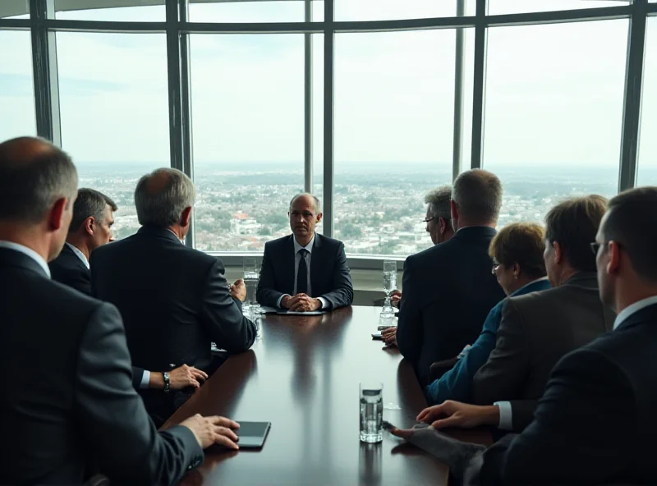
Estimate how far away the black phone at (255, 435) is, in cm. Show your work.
Opposite edges: (236, 431), (269, 431)
Physical size parallel to the image plane ≈ 9.8 cm
Size in pixels = 269 − 236 = 33 px
Focal length ≈ 630 px
Depth = focal length × physical size ÷ size in pixels = 630 × 9.8 ÷ 33 = 187.1 cm
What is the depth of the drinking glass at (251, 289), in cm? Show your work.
Opposite edges: (252, 256), (252, 321)
Physical size parallel to the image plane ≈ 35.4 cm
Size in pixels = 321 − 256 = 65 px
Depth = focal length × physical size ÷ size in pixels = 630 × 35.4 ÷ 65 = 343.1 cm
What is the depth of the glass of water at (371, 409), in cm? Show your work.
Opposite edges: (371, 382), (371, 443)
Physical size parallel to the image plane ≈ 18.5 cm
Size in pixels = 443 − 382 = 61 px
Depth = focal length × physical size ÷ size in pixels = 630 × 18.5 ÷ 61 = 191.1 cm
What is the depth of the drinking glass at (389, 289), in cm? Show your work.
Opposite edges: (390, 260), (387, 317)
Physical size parallel to the image plane ≈ 35.2 cm
Size in pixels = √((390 − 387)² + (317 − 260)²) = 57 px
Depth = focal length × physical size ÷ size in pixels = 630 × 35.2 ÷ 57 = 389.1 cm
